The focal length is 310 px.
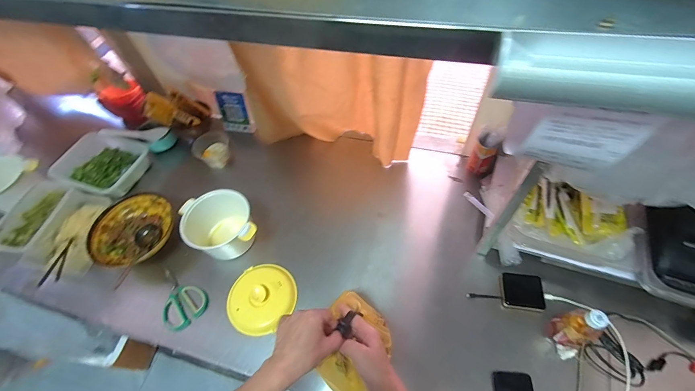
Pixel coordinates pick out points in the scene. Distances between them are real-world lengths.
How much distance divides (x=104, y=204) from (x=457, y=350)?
1.14m

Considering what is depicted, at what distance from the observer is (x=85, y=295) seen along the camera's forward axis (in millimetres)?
1024

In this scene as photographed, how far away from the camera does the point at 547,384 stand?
26.08 inches

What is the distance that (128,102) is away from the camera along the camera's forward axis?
1.20m

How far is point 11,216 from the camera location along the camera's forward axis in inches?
38.25

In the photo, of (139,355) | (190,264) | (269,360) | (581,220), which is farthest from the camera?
(139,355)

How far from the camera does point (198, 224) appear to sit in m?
0.87

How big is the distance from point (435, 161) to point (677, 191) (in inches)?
23.68

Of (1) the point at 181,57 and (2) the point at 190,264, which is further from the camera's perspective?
(1) the point at 181,57

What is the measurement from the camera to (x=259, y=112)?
1.01 meters

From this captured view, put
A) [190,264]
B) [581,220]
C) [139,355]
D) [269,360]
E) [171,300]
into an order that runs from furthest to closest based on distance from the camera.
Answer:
1. [139,355]
2. [190,264]
3. [171,300]
4. [581,220]
5. [269,360]

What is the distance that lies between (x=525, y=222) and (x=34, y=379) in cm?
192.5

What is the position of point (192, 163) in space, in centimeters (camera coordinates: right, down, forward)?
(-52.4, -10.9, 105.4)

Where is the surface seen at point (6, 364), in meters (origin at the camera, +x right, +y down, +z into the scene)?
(-1.313, 0.650, 1.205)

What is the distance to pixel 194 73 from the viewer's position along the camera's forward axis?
1.10 metres

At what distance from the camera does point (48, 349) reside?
3.789ft

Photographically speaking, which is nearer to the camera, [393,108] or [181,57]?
[393,108]

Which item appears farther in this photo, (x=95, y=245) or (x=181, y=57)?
(x=181, y=57)

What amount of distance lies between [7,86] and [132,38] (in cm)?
107.9

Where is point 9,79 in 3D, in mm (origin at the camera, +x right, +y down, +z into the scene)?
(-1619, -558, 1498)

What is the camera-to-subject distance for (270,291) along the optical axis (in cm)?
78.0

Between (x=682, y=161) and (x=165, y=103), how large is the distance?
4.018 ft

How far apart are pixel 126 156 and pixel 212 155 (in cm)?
33.5
